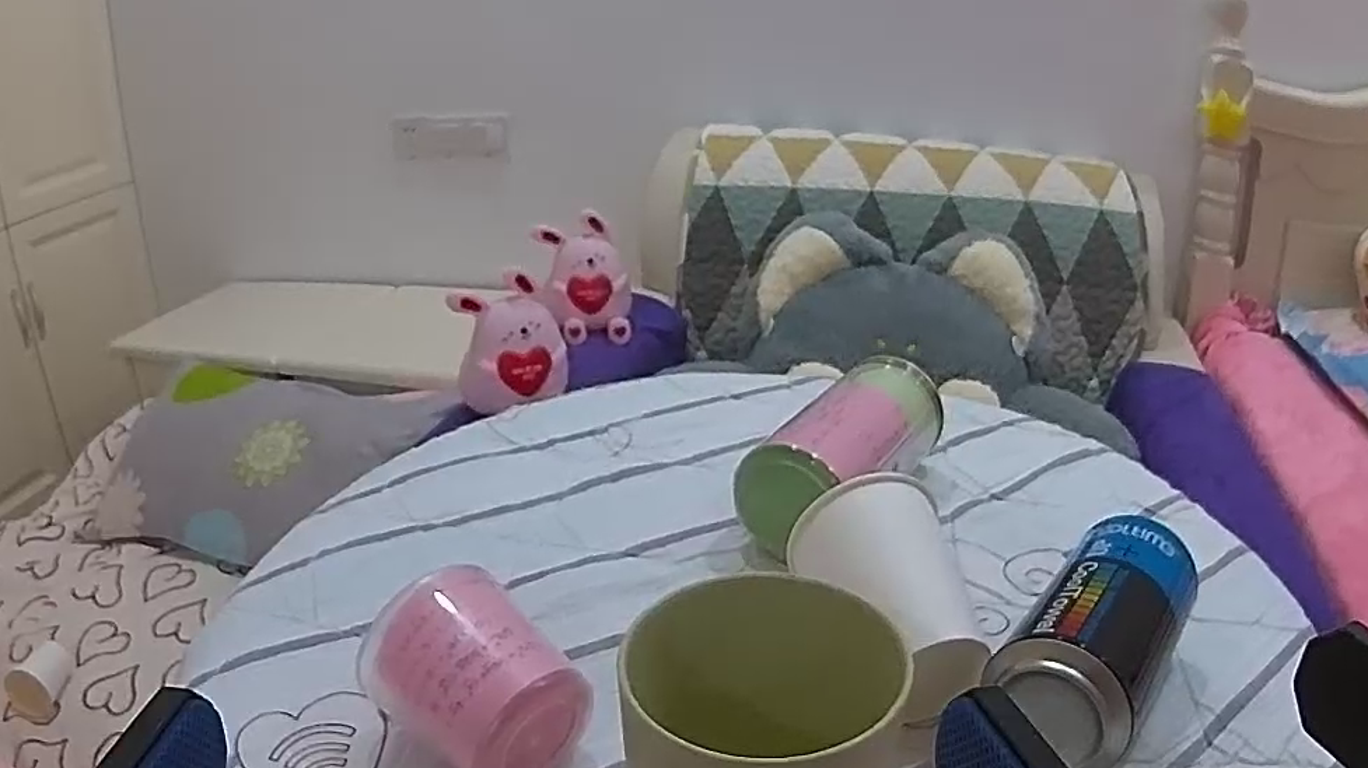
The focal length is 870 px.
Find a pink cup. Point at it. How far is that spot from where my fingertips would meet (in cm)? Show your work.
Where the fingertips would meet: at (573, 669), depth ≈ 13.1 cm
Pink cup: at (457, 665), depth ≈ 28.6 cm
Ahead = object depth - fingertip depth = 28.6 - 13.1 = 15.5 cm
Right of the fingertips ≈ -4.0 cm
Down from the fingertips ≈ 4.0 cm
Distance = sqrt(ahead^2 + right^2 + down^2) = sqrt(15.5^2 + (-4.0)^2 + 4.0^2) = 16.5 cm
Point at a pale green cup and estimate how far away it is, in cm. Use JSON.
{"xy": [761, 690], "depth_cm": 25.2}
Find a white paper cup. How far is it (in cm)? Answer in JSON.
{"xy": [870, 539], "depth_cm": 32.7}
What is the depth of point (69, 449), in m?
1.774
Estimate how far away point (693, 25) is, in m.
1.207
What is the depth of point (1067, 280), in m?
0.972
